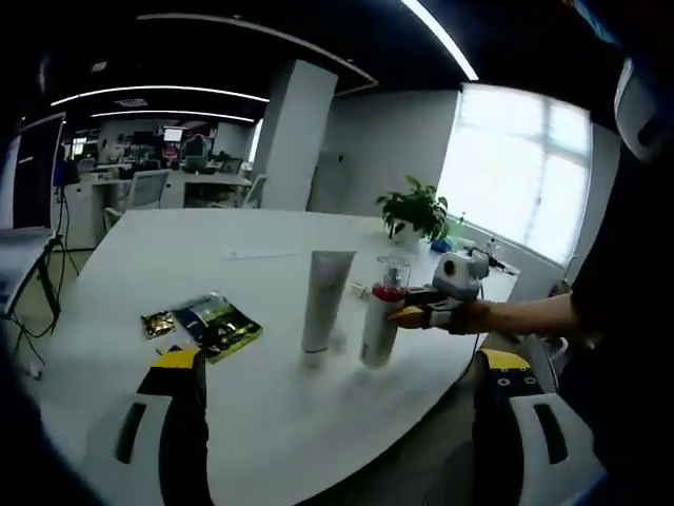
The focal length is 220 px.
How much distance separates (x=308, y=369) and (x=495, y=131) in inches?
109.35

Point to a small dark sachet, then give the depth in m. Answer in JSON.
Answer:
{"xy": [159, 322], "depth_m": 0.275}

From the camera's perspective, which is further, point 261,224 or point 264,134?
point 264,134

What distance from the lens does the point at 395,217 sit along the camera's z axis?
1.086 m

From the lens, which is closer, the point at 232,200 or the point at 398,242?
the point at 398,242

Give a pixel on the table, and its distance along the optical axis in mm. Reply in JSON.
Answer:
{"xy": [158, 264], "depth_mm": 426}

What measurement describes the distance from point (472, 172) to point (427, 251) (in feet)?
5.430

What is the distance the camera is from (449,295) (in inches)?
12.57

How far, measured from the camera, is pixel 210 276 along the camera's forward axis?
45.6 cm

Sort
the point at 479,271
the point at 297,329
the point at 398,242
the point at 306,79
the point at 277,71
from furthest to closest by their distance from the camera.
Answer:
the point at 277,71, the point at 306,79, the point at 398,242, the point at 297,329, the point at 479,271

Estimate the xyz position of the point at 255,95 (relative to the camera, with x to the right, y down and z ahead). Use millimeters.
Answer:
(-1995, -3650, 3947)

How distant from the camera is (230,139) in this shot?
5.148 m

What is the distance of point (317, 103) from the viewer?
8.640 feet

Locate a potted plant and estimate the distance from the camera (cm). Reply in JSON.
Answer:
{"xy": [415, 211], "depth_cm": 103.0}

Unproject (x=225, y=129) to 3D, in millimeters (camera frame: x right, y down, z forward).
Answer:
(-3232, -3456, 4933)

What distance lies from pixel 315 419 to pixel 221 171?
4.124 m

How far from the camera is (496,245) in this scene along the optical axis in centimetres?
131.4

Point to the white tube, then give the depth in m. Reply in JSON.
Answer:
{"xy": [323, 300], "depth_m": 0.270}

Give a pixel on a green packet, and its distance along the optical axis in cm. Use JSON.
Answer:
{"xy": [219, 322], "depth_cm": 33.3}

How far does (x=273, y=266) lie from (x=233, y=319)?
25.6 cm

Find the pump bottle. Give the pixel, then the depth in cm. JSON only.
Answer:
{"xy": [379, 327], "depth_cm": 27.9}

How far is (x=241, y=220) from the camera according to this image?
0.913 metres

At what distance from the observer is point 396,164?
279.5 cm
